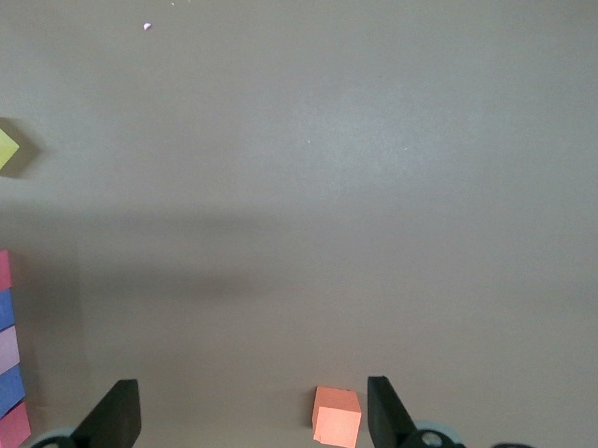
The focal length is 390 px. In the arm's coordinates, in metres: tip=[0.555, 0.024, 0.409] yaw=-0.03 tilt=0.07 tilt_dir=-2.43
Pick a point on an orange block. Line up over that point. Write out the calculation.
Orange block: at (336, 407)
Spot straight below the gripper: (284, 237)
Gap right in the image ≈ 0.074 m
Gap up in the image ≈ -0.244 m
Image right, in the arm's axes = (cos(yaw), sin(yaw)) = (cos(-0.03), sin(-0.03)) = (1.000, -0.030)
Image up, in the arm's axes = (-sin(yaw), cos(yaw)) = (0.030, 1.000)
Move = gap right · image right + gap up · image up = 0.074 · (1.000, -0.030) + (-0.244) · (0.030, 1.000) = (0.067, -0.246) m
Goal = tip + move = (0.555, 0.024) + (0.067, -0.246) = (0.622, -0.222) m
Length of the move = √(0.067² + (-0.246)²) = 0.255 m
Lined up already (within 0.02 m)? 0.255 ≥ 0.02, so no
